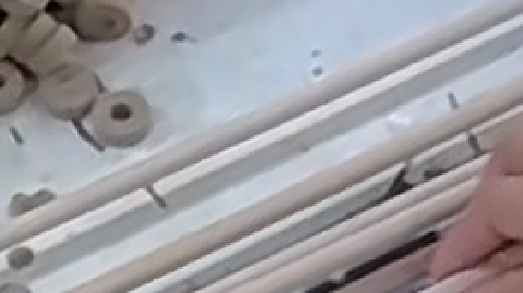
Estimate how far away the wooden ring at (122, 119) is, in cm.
57.4
